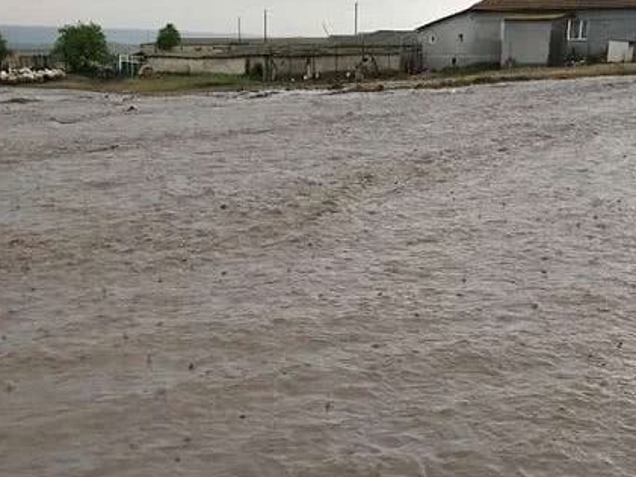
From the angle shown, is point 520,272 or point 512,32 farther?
point 512,32

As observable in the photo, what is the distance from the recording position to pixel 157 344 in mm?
5856

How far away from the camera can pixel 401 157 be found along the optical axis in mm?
14887

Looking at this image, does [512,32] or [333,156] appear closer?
[333,156]

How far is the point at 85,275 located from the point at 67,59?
57535 millimetres

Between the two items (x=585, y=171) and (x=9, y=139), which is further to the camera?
(x=9, y=139)

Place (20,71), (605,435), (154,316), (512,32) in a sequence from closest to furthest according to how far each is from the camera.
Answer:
(605,435) → (154,316) → (512,32) → (20,71)

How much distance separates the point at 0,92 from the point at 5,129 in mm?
23069

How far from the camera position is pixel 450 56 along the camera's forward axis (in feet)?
156

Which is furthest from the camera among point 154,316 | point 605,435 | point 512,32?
point 512,32

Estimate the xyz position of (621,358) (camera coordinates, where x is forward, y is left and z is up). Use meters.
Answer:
(5.77, -2.23, -0.88)

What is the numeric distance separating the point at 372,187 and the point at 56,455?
8.20 m

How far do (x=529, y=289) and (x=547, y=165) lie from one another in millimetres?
7463

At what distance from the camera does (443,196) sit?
37.5 feet

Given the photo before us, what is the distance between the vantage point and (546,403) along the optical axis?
5.06 meters

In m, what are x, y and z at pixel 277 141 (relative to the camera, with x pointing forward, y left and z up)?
(17.67, 0.93, 2.23)

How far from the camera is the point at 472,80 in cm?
3520

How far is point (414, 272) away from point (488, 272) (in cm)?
73

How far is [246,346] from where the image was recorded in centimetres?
589

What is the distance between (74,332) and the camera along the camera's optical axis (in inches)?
238

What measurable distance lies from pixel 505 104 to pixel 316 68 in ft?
76.8

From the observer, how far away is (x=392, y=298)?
6988 mm

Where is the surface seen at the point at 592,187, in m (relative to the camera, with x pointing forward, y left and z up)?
(12.00, -4.23, 0.78)
